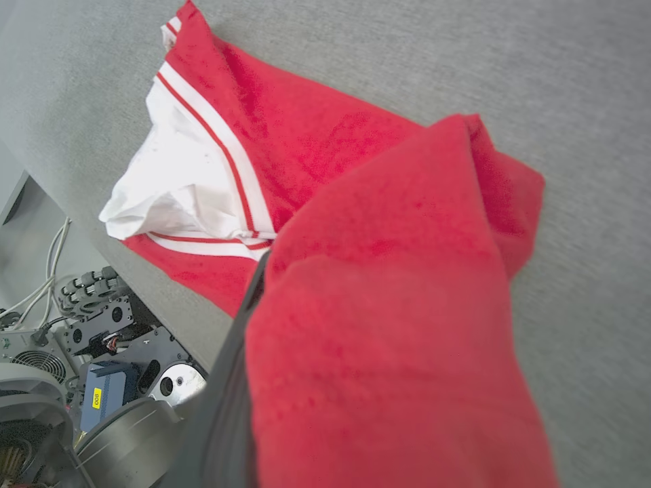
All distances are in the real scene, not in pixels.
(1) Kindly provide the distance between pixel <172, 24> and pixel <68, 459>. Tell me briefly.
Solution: 0.442 metres or so.
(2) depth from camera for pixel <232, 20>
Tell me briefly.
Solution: Maybe 0.244 metres.
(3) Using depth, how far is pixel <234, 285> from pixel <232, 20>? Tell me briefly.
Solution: Roughly 0.204 metres in a straight line.
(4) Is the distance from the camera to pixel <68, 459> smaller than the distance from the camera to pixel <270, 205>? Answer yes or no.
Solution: no
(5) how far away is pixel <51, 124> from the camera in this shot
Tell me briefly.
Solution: Depth: 0.319 metres.
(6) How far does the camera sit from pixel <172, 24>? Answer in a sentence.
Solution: It's about 0.222 metres away.
